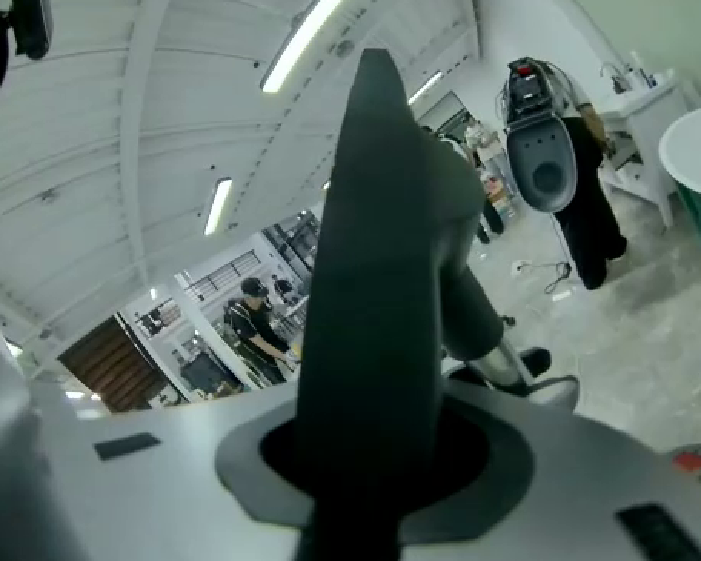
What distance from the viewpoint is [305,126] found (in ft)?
9.891

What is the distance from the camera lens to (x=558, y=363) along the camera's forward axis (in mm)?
822

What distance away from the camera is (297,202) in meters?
4.653

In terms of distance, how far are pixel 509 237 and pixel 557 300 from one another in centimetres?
132.3

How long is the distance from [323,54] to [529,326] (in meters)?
3.112

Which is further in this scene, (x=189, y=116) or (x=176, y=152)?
(x=176, y=152)

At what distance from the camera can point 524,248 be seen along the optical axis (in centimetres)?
175.7

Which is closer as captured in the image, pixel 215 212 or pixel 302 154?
pixel 215 212

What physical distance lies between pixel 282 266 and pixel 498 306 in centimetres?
486.1

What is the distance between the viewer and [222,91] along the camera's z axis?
1.587 metres

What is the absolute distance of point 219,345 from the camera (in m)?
3.646

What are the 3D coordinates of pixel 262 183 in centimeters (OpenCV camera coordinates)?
(-155.6, -162.9, 372.0)

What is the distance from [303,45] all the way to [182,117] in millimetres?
1219

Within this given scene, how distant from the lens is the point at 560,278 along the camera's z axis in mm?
1161

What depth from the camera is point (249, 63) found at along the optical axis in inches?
57.86

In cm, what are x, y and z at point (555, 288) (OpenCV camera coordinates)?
(130.0, 8.2, 115.4)

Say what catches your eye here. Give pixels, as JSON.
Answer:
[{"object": "flat black floor nozzle", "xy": [371, 289]}]

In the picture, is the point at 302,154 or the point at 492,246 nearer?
the point at 492,246
